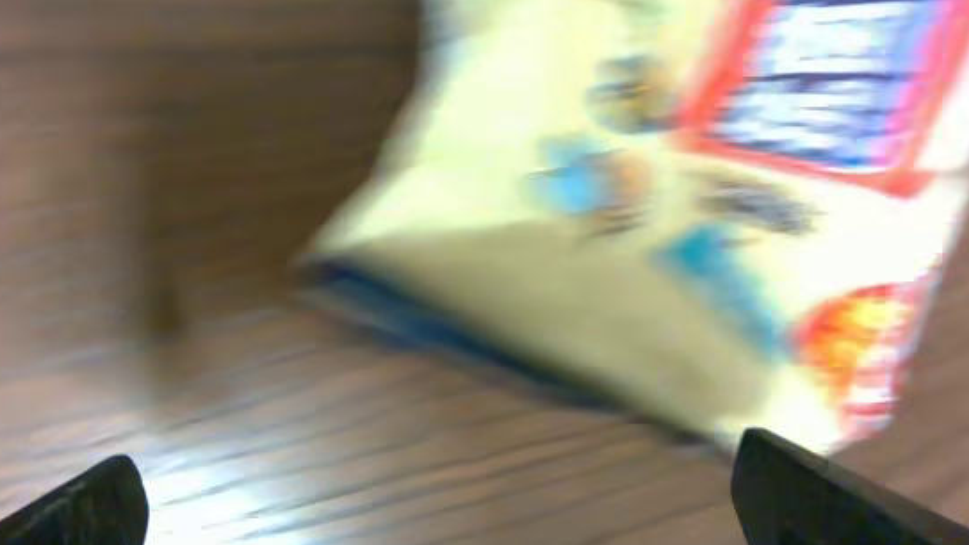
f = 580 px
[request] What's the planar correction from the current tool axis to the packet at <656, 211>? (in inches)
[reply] Right by 2.2 in / up by 1.2 in
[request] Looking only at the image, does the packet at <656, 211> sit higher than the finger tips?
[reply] Yes
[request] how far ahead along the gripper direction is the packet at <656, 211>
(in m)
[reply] 0.061 m
